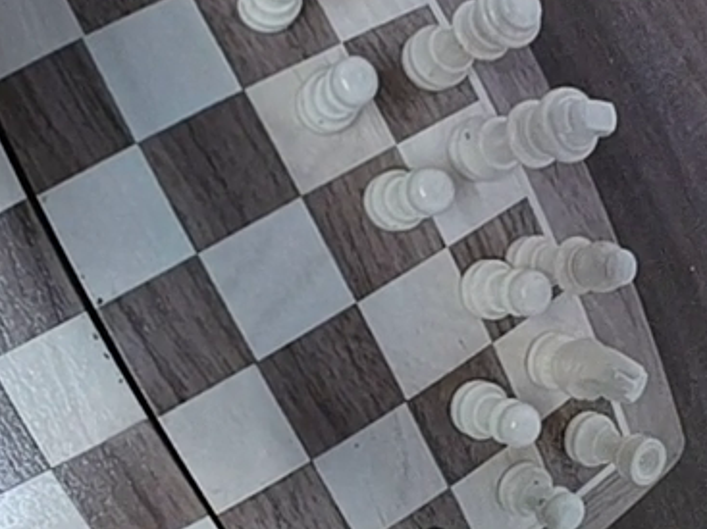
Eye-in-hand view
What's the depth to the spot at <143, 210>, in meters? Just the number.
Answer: 0.150
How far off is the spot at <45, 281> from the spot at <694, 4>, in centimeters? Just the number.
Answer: 26.8
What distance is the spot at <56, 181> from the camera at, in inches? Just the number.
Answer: 5.6
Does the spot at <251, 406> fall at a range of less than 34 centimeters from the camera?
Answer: Yep.
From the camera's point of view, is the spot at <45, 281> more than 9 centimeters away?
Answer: Yep.
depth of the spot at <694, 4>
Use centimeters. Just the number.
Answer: 24.1
